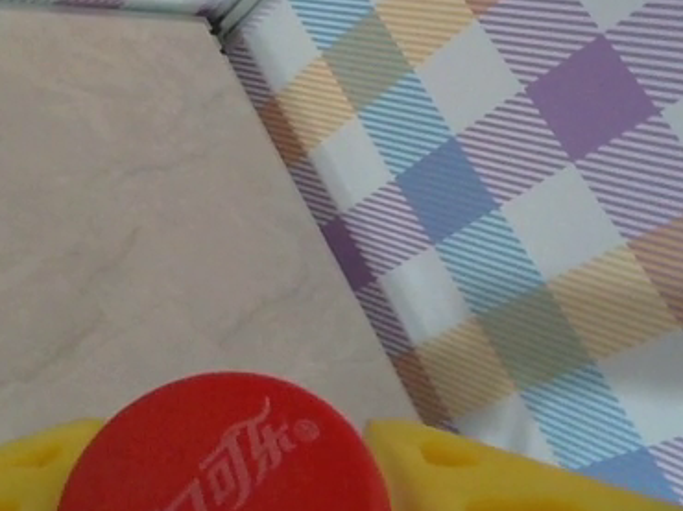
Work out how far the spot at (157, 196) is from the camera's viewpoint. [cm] 66.3 centimetres
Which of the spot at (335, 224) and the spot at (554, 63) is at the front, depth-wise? The spot at (554, 63)
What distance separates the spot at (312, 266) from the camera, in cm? 78.4 centimetres
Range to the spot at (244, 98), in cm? 83.8 centimetres
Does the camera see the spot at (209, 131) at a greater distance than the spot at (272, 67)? No
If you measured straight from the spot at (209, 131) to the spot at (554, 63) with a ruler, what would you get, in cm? 35.4 centimetres
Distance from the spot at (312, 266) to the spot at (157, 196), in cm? 19.6 centimetres
